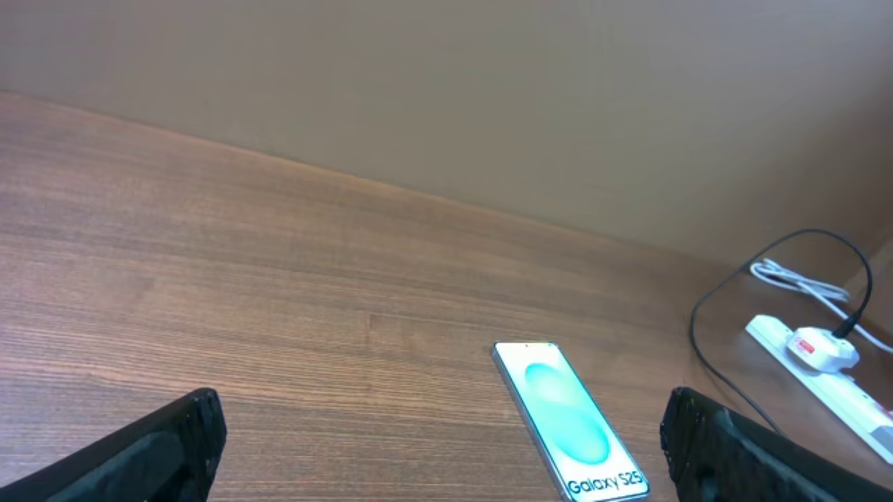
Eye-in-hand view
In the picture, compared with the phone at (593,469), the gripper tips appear higher.
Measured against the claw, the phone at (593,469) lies right.
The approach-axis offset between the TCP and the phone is 14.0cm.
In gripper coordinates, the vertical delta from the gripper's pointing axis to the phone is 19.6cm down.
